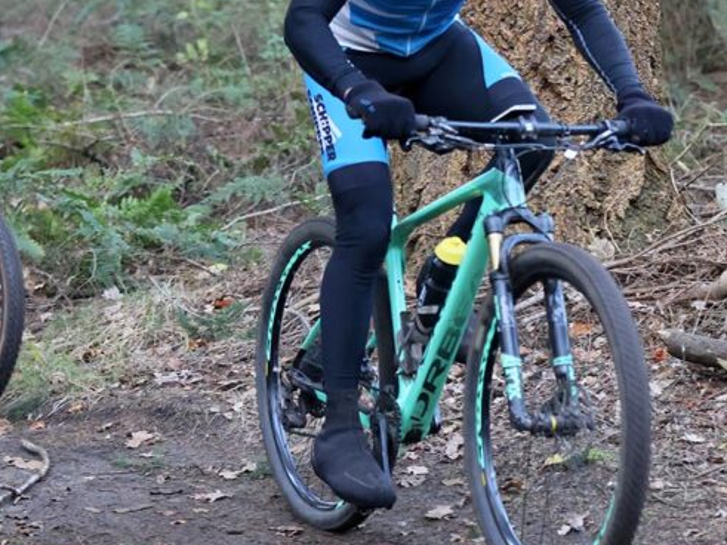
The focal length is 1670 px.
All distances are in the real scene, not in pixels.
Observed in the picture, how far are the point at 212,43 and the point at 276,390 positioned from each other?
6209 millimetres

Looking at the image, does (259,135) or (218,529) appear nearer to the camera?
(218,529)

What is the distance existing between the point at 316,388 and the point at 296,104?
16.2 feet

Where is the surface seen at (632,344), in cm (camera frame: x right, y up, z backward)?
(69, -18, -432)

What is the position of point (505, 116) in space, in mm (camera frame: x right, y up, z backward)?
(433, 477, -5087)

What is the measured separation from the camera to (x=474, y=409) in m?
4.90

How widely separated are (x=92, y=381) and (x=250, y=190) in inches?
92.2

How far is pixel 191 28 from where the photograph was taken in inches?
525

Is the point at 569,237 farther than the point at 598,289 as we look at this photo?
Yes

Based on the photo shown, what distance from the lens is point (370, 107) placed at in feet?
14.6

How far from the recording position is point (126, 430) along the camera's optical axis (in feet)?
22.7

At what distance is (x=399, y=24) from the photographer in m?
5.27

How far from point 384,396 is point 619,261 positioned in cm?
223

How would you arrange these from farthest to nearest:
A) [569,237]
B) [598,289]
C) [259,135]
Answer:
1. [259,135]
2. [569,237]
3. [598,289]

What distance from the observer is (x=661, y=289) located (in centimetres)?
709

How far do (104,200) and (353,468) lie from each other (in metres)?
4.72

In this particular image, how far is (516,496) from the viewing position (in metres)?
4.88

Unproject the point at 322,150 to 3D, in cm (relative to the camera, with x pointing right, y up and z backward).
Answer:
(-13, 38, -519)

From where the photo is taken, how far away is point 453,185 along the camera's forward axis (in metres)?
7.24

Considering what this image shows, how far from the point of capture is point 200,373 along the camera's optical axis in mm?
7382

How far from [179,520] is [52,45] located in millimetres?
7807

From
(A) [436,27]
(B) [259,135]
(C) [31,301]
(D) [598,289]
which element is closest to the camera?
(D) [598,289]

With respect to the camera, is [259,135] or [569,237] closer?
[569,237]
